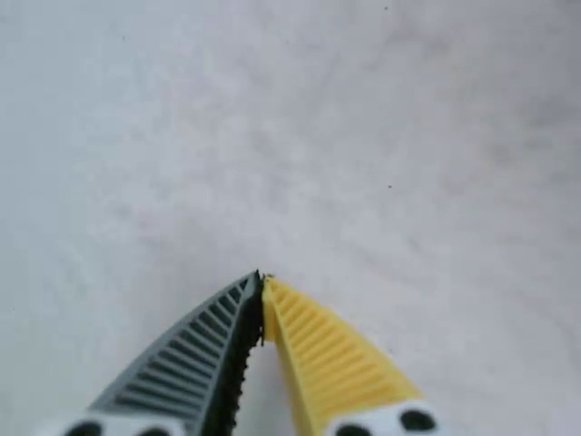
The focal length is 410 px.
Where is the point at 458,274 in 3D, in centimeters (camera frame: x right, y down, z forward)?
(5.2, 1.7, 12.7)

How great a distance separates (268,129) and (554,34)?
98mm

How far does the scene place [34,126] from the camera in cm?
22.7

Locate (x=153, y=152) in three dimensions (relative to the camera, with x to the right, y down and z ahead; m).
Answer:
(-0.062, -0.030, 0.187)

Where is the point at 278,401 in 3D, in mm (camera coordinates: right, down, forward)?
(-5, 66, 148)

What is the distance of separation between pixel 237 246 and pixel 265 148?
0.040 m

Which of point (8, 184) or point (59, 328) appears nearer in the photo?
point (59, 328)

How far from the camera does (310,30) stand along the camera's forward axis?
0.517 ft

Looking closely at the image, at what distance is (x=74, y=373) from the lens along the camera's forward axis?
0.194m

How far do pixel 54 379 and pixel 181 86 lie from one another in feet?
0.501

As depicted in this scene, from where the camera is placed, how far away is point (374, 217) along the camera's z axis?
5.52 inches

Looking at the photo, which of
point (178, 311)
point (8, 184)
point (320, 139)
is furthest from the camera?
point (8, 184)

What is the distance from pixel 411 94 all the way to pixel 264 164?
5.9 cm

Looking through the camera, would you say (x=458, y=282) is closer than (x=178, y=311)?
Yes

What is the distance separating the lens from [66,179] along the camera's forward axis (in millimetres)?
211

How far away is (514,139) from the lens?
0.124m

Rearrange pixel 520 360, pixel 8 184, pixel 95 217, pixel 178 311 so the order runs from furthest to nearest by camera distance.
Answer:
1. pixel 8 184
2. pixel 95 217
3. pixel 178 311
4. pixel 520 360

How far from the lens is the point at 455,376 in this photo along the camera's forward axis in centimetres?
12.5

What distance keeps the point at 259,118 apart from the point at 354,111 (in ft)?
0.129

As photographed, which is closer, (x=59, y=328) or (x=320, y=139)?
(x=320, y=139)

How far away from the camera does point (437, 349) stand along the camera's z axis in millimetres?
128

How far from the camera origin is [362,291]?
139 mm
